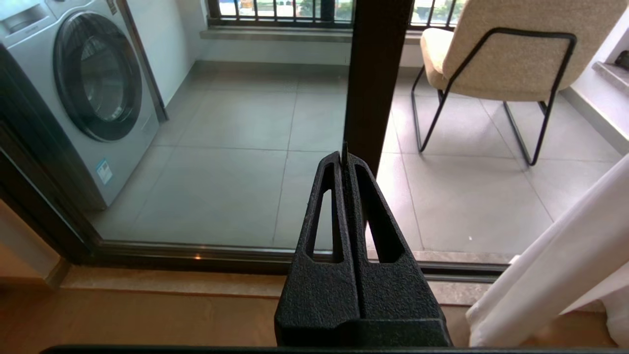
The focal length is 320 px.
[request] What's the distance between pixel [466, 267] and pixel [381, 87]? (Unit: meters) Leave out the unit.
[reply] 0.891
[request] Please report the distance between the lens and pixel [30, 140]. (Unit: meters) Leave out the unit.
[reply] 0.858
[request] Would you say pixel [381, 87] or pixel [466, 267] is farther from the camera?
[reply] pixel [466, 267]
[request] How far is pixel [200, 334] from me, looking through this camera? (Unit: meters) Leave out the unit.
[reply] 1.053
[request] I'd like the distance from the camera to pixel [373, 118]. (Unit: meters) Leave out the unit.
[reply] 0.682
